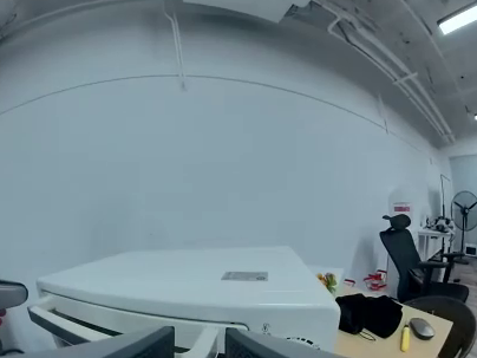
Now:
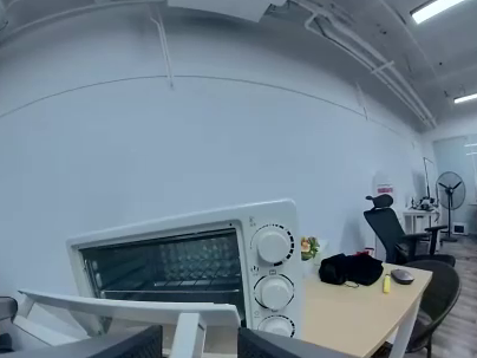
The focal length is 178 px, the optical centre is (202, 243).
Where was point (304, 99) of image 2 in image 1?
[323, 108]
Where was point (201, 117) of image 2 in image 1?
[212, 122]
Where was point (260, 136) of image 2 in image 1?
[275, 145]
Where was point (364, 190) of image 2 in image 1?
[379, 207]
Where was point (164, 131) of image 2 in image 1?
[172, 136]
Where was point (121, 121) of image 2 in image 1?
[125, 122]
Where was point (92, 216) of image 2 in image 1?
[90, 224]
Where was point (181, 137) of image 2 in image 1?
[189, 143]
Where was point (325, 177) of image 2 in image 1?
[341, 193]
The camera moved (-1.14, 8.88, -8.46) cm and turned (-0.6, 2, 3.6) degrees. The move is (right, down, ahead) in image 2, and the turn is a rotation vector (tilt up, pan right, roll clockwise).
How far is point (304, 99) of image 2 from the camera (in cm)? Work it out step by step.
In image 1: (323, 108)
Lens distortion: too large to triangulate
Depth ≈ 131.2 cm
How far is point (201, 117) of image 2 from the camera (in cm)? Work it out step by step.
In image 1: (212, 122)
Lens distortion: too large to triangulate
Depth ≈ 112.1 cm
